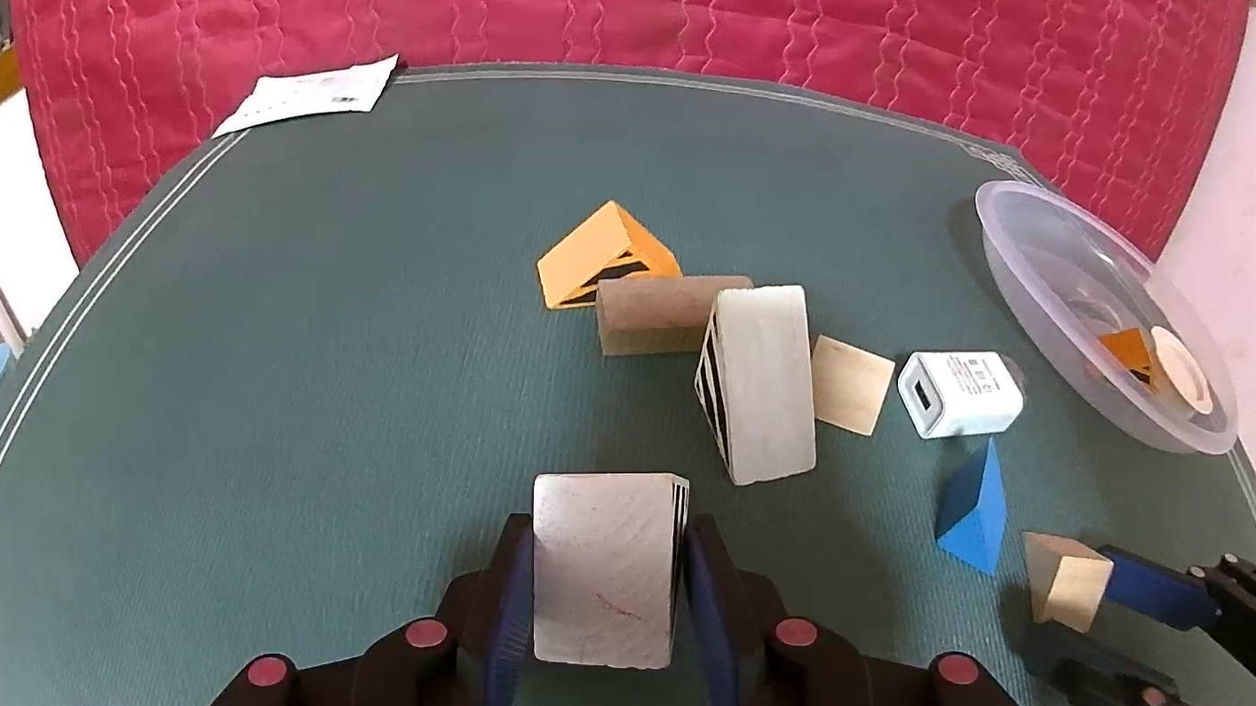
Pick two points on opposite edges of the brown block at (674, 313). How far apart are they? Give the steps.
True size ≈ 2.8 cm
Opposite edges: (673, 276), (676, 353)
Size in the image = √((676 − 673)² + (353 − 276)²) = 77 px
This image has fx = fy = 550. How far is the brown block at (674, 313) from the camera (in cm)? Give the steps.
Depth = focal length × true size ÷ size in the image = 550 × 2.8 ÷ 77 = 20.0 cm
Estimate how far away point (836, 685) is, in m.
0.064
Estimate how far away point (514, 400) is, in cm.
17.5
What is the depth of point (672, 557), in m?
0.106
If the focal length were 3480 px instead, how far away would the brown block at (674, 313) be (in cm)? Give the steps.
Depth = focal length × true size ÷ size in the image = 3480 × 2.8 ÷ 77 = 126.5 cm
